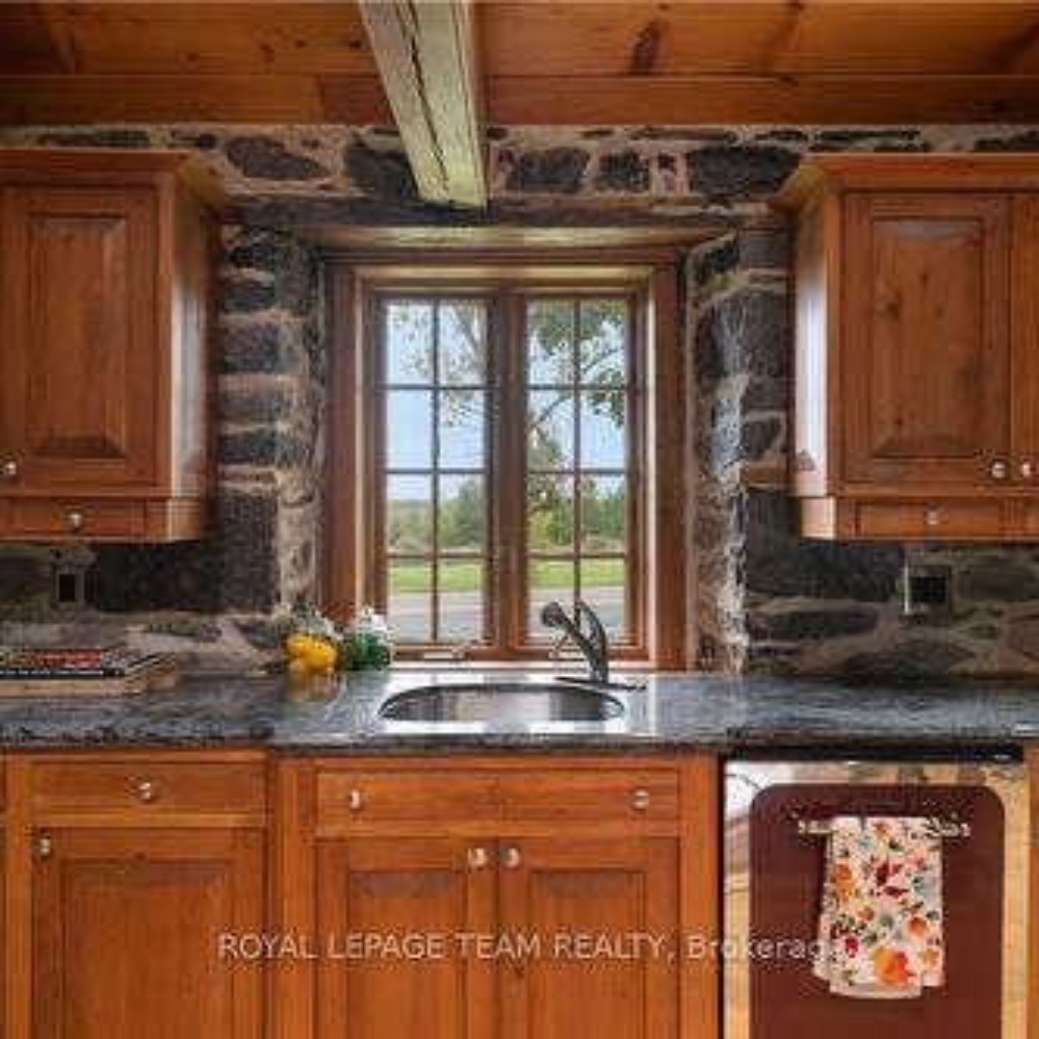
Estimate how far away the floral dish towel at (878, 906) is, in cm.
209.2
